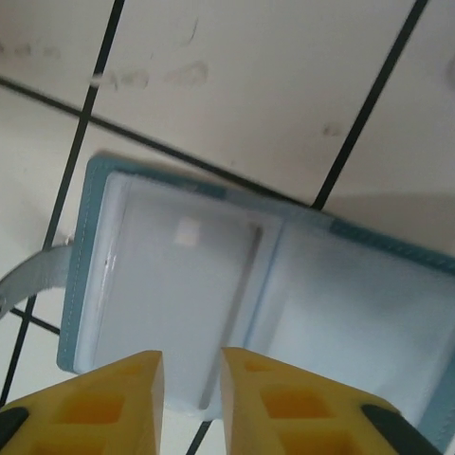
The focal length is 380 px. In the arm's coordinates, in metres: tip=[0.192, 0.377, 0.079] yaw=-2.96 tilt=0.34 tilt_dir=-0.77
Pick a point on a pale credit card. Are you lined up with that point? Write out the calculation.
Pale credit card: at (165, 284)
Where the gripper would land: (219, 290)
Offset right in the image ≈ -0.023 m
Offset up in the image ≈ 0.001 m
Image right, in the arm's axes = (cos(yaw), sin(yaw)) = (cos(-2.96), sin(-2.96)) = (-0.984, -0.181)
Image up, in the arm's axes = (-sin(yaw), cos(yaw)) = (0.181, -0.984)
Move = offset right · image right + offset up · image up = -0.023 · (-0.984, -0.181) + 0.001 · (0.181, -0.984) = (0.023, 0.003) m
New position = tip + move = (0.192, 0.377) + (0.023, 0.003) = (0.215, 0.380) m
Length of the move = √(0.023² + 0.003²) = 0.023 m
Lined up (within 0.02 m)? 0.023 ≥ 0.02, so no
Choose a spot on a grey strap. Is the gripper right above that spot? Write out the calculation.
Grey strap: at (13, 295)
Where the gripper would land: (219, 290)
Offset right in the image ≈ -0.078 m
Offset up in the image ≈ 0.001 m
Image right, in the arm's axes = (cos(yaw), sin(yaw)) = (cos(-2.96), sin(-2.96)) = (-0.984, -0.181)
Image up, in the arm's axes = (-sin(yaw), cos(yaw)) = (0.181, -0.984)
Move = offset right · image right + offset up · image up = -0.078 · (-0.984, -0.181) + 0.001 · (0.181, -0.984) = (0.077, 0.013) m
New position = tip + move = (0.192, 0.377) + (0.077, 0.013) = (0.269, 0.390) m
Length of the move = √(0.077² + 0.013²) = 0.078 m
Lined up (within 0.02 m)? 0.078 ≥ 0.02, so no
